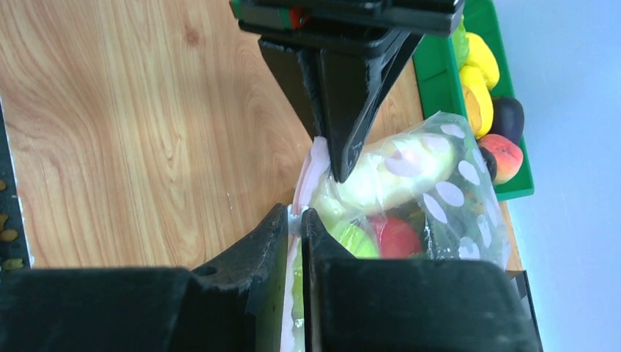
Query: Please tell me the depth of the surface at (115, 193) as seen from the camera.
a: 5.2 cm
b: 12.4 cm
c: 19.1 cm
d: 8.0 cm
Result: c
Query: what's the real distance the surface at (177, 175) to the surface at (63, 152)
a: 4.2 cm
b: 6.5 cm
Result: b
Query: Tell me the distance between the camera and the surface at (486, 224).
a: 27.6 cm
b: 41.4 cm
Result: a
Query: what is distance of the surface at (551, 116) to the camera
a: 31.0 cm
b: 56.6 cm
Result: b
Query: Is the surface at (177, 175) located more distant from the camera compared to the surface at (63, 152)?
a: No
b: Yes
Result: b
